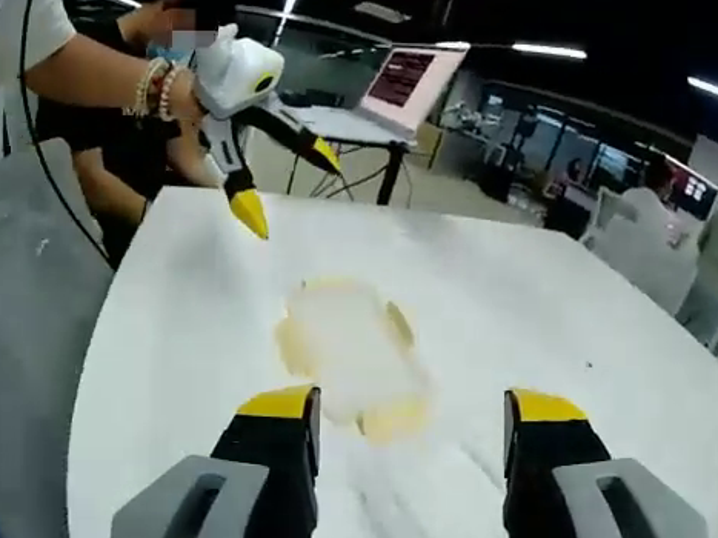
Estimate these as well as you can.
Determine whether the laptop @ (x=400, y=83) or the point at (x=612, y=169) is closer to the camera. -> the laptop @ (x=400, y=83)
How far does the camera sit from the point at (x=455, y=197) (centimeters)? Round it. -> 382 cm
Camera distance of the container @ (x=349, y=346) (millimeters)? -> 319 mm
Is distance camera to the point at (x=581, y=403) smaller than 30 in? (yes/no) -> yes
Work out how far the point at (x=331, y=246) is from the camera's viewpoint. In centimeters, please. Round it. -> 48 cm
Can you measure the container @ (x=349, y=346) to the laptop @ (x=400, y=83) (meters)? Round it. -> 0.68 m
